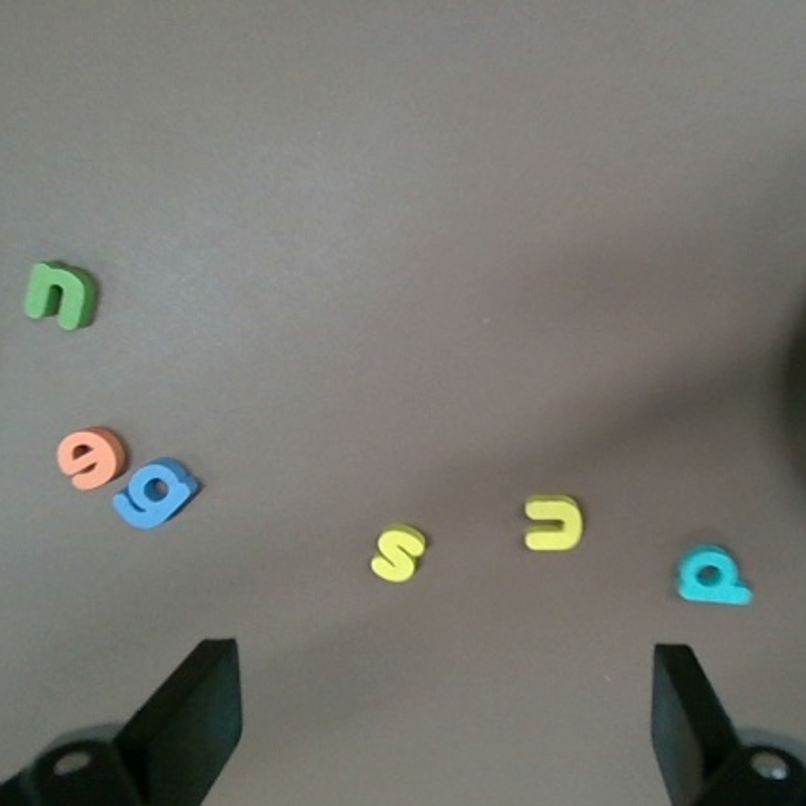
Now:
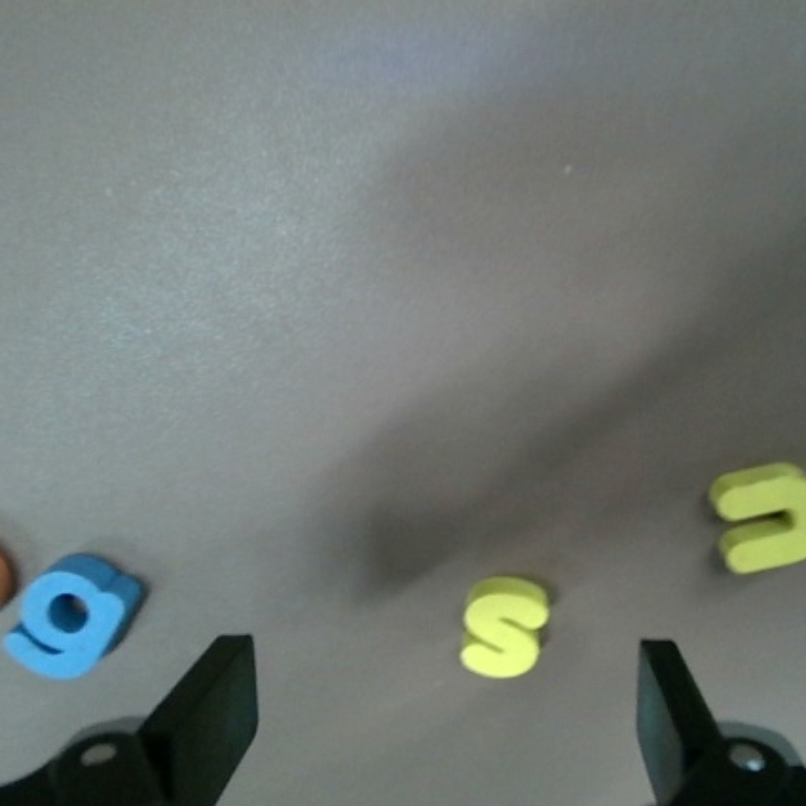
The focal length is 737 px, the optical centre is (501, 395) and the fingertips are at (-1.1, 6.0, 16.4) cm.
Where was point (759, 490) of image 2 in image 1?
[549, 505]
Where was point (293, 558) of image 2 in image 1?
[290, 489]
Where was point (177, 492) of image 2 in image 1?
[235, 437]
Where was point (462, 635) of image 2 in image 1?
[375, 551]
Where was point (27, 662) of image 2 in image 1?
[123, 513]
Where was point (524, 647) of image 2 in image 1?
[406, 565]
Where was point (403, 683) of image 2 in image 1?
[334, 573]
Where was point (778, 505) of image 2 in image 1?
[557, 516]
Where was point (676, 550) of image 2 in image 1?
[501, 530]
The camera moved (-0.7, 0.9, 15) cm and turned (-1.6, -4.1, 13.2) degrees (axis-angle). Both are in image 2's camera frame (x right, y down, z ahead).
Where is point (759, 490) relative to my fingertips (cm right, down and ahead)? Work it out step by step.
Same point in image 1: (549, 505)
Lens distortion: small
Without the rotation = (549, 505) rotated by (1.6, 4.1, -13.2) degrees = (623, 465)
Parallax in x = 623 − 759 = -136 px
Pixels from centre = 623 − 501 = 122 px
Depth = (focal length × move right − pixels from centre × move ahead) / parallax = (737 × (-0.7) − 122 × 15) / (-136) = (-515.9 − 1830) / (-136) = -2345.9 / (-136) = 17.2 cm
Right of the camera = (x − centre x) × depth / focal length = (759 − 501) × 17.2 / 737 = 6.0 cm
Down from the camera = (y − centre y) × depth / focal length = (490 − 395) × 17.2 / 737 = 2.2 cm
From the fingertips = (right, down, depth) − fingertips = (6.0, 2.2, 17.2) − (-1.1, 6.0, 16.4) = (7.1, -3.8, 0.8) cm
Between the fingers? no
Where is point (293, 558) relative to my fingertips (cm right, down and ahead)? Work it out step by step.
Same point in image 1: (290, 489)
Lens distortion: small
Without the rotation = (290, 489) rotated by (1.6, 4.1, -13.2) degrees = (370, 506)
Parallax in x = 370 − 293 = 77 px
Pixels from centre = 370 − 501 = -131 px
Depth = (focal length × move right − pixels from centre × move ahead) / parallax = (737 × (-0.7) − (-131) × 15) / 77 = (-515.9 − (-1965)) / 77 = 1449.1 / 77 = 18.8 cm
Right of the camera = (x − centre x) × depth / focal length = (293 − 501) × 18.8 / 737 = -5.3 cm
Down from the camera = (y − centre y) × depth / focal length = (558 − 395) × 18.8 / 737 = 4.2 cm
From the fingertips = (right, down, depth) − fingertips = (-5.3, 4.2, 18.8) − (-1.1, 6.0, 16.4) = (-4.2, -1.8, 2.4) cm
Between the fingers? no
